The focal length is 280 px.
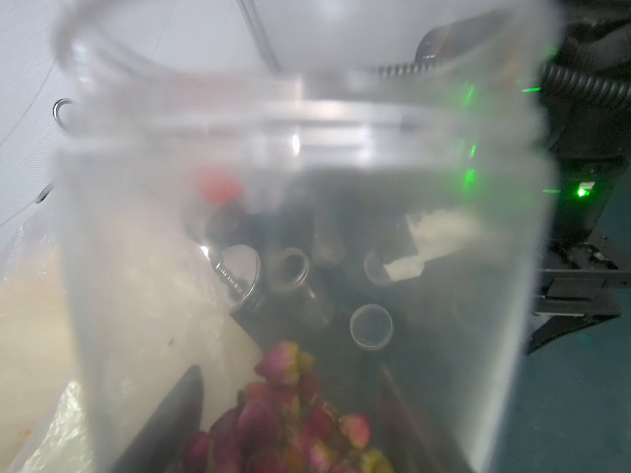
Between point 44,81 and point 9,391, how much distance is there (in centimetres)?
43.8

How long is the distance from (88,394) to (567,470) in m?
0.357

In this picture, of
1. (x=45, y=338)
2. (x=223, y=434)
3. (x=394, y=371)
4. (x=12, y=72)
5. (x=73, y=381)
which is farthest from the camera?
(x=12, y=72)

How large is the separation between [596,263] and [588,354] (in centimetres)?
16.7

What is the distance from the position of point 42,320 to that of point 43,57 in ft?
1.337

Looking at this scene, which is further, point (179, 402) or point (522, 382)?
point (522, 382)

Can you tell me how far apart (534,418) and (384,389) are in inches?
10.26

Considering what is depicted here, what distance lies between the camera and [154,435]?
6.4 centimetres

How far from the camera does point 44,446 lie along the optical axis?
0.365 feet

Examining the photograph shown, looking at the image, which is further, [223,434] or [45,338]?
[45,338]

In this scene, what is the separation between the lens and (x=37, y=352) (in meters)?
0.257

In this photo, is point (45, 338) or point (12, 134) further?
point (12, 134)

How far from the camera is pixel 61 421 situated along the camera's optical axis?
0.117 metres

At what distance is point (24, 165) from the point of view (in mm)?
393

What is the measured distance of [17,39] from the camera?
368mm

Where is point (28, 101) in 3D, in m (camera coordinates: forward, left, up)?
(0.387, 0.456, 0.202)

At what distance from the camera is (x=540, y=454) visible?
0.259 meters

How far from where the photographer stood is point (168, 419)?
69 mm

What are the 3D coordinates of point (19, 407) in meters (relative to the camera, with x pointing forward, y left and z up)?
(0.232, 0.276, -0.150)

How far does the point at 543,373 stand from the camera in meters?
0.291

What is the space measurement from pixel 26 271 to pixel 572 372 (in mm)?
508

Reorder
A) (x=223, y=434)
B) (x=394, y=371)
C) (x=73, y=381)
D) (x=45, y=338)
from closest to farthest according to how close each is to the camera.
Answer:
1. (x=223, y=434)
2. (x=73, y=381)
3. (x=394, y=371)
4. (x=45, y=338)

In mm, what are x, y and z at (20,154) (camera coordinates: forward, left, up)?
(388, 469, 121)
